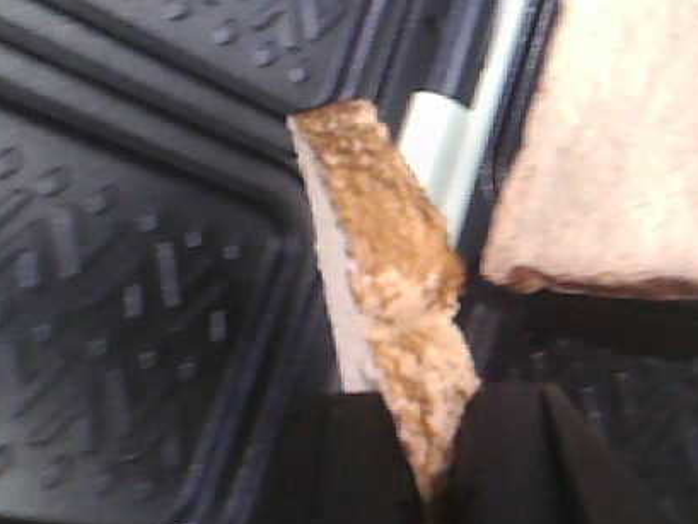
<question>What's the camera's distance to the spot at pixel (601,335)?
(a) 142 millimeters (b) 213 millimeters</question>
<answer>b</answer>
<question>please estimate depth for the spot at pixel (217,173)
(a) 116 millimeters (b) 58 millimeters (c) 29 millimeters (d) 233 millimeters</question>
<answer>d</answer>
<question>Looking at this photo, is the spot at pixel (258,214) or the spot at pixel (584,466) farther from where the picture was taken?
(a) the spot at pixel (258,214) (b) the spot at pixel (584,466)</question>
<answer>a</answer>
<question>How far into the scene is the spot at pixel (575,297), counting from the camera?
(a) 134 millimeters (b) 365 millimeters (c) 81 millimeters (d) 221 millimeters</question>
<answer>d</answer>
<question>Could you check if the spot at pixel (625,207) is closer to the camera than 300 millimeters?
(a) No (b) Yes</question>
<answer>b</answer>
